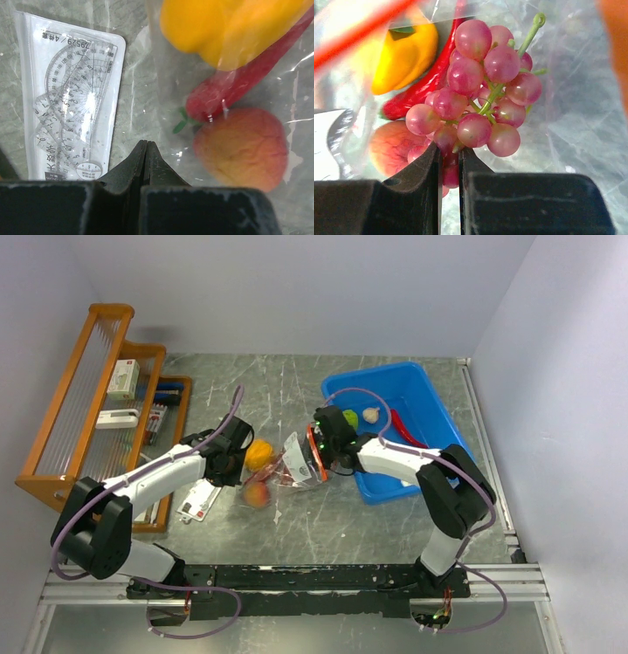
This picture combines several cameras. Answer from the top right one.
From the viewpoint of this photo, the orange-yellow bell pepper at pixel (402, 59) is 18.0 cm away.
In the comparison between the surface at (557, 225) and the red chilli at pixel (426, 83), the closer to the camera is the surface at (557, 225).
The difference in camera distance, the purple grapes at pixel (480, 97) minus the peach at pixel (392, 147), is -9.3 cm.
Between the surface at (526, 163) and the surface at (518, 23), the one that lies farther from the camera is the surface at (526, 163).
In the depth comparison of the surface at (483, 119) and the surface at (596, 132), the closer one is the surface at (483, 119).
